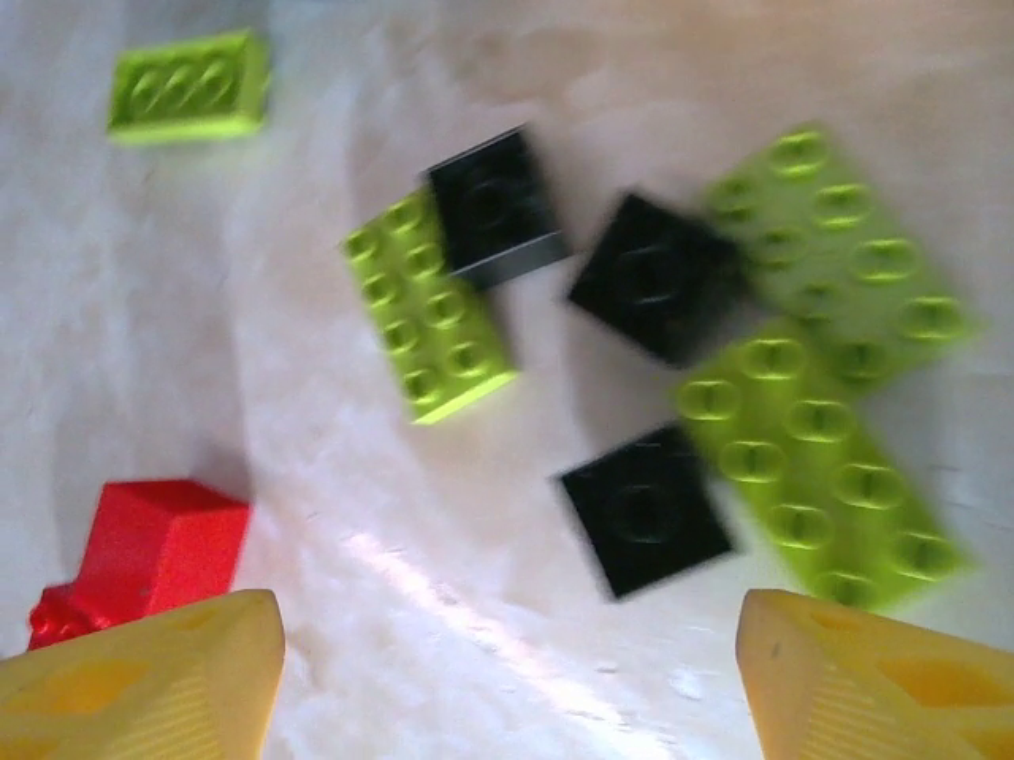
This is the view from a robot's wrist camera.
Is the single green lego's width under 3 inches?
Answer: yep
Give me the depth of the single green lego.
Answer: about 8.8 inches
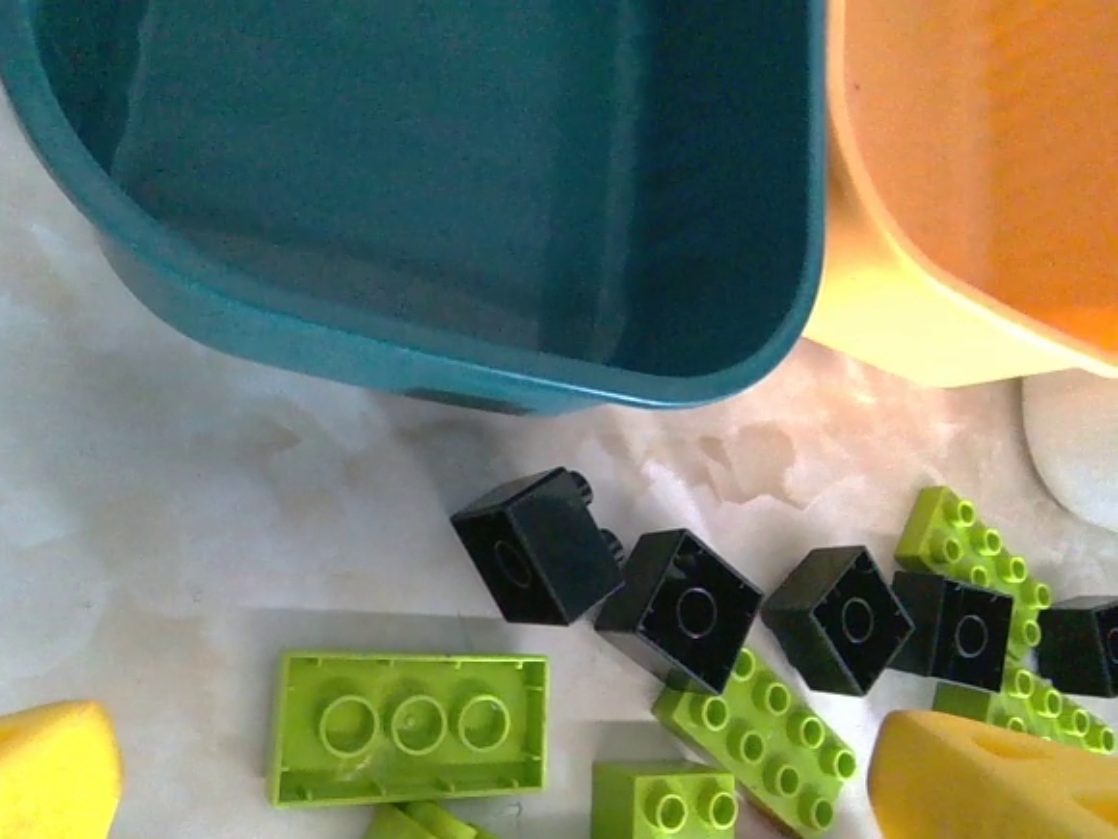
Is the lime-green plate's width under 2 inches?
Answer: yep
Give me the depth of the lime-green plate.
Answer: about 6.7 inches
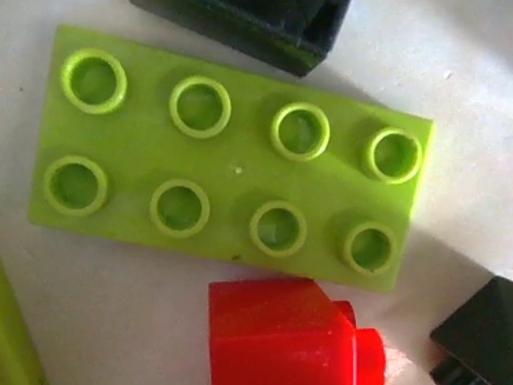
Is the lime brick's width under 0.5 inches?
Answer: nope
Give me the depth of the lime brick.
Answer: about 3.4 inches
